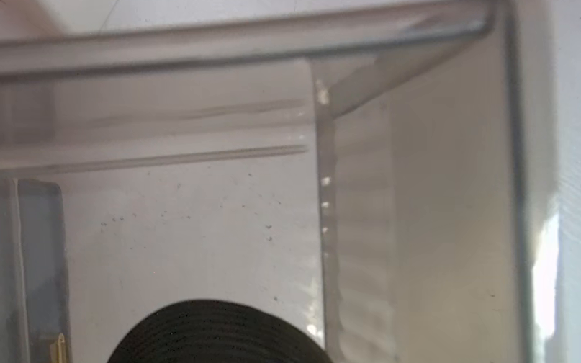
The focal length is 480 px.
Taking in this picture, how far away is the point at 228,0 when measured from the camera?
28.6 centimetres

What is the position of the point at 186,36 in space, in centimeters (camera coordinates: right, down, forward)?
(-1.5, -1.9, 7.0)

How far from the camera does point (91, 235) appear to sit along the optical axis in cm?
26.0

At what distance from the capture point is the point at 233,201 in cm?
27.9

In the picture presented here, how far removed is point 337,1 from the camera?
29.8 centimetres

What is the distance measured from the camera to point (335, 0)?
0.977 ft

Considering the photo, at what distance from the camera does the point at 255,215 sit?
11.04 inches

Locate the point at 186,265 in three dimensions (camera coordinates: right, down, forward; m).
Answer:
(-0.058, 0.044, 0.271)

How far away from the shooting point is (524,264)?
80 millimetres

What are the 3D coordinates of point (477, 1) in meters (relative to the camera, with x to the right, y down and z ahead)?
(0.023, -0.022, 0.081)

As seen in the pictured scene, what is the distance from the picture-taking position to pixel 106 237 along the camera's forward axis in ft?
0.86

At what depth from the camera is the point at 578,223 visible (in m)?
0.31
